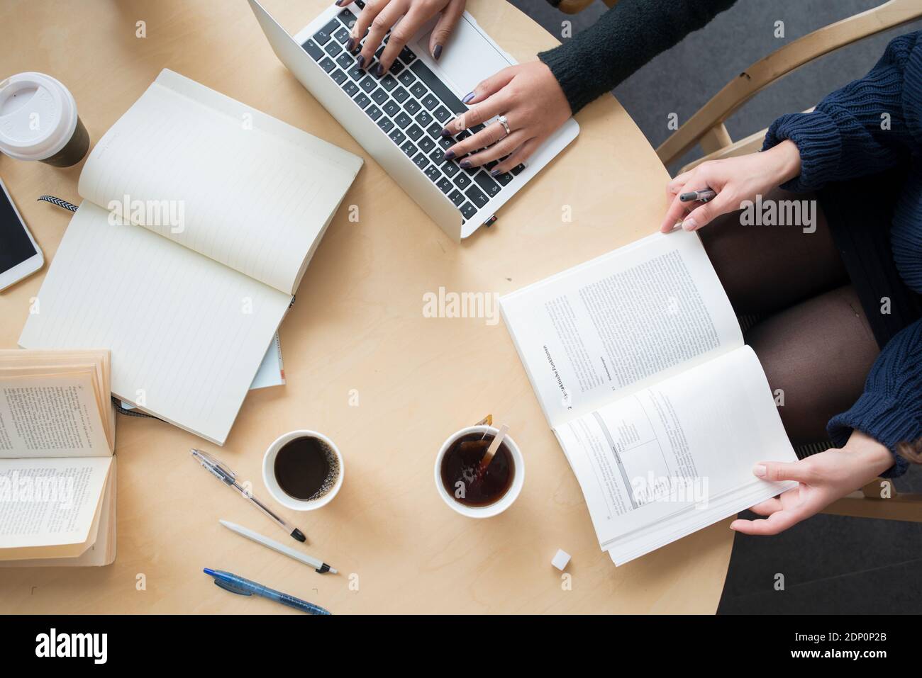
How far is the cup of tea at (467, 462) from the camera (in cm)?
85.0
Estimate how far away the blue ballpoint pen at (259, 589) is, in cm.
84.3
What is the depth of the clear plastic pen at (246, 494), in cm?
85.9
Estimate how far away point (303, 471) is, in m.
0.801
